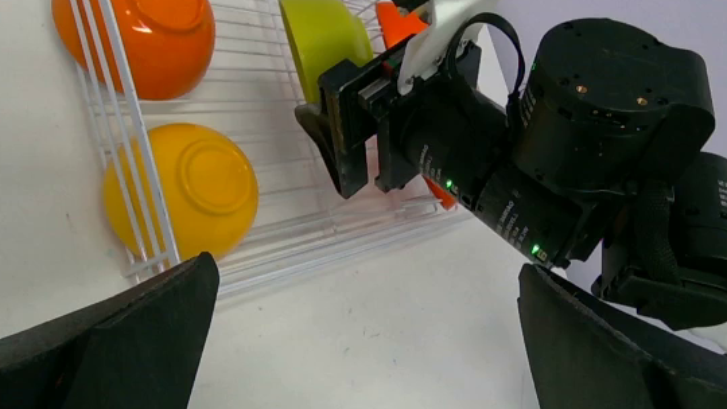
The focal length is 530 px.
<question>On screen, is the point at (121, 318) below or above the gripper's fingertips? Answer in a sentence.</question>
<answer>The point at (121, 318) appears below the gripper's fingertips in the camera image.</answer>
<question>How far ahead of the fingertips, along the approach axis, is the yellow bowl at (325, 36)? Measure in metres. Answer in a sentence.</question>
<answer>Projected onto the approach axis, the distance from the fingertips to the yellow bowl at (325, 36) comes to 0.229 meters.</answer>
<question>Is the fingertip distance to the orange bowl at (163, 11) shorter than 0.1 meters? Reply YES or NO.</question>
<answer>NO</answer>
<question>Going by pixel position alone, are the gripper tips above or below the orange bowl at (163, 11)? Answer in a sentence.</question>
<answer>In the picture, the gripper tips are below the orange bowl at (163, 11).</answer>
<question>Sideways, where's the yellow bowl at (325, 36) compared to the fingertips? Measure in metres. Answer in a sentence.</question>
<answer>The lateral shift required before the jaws line up with the yellow bowl at (325, 36) is 0.038 meters to the left.</answer>
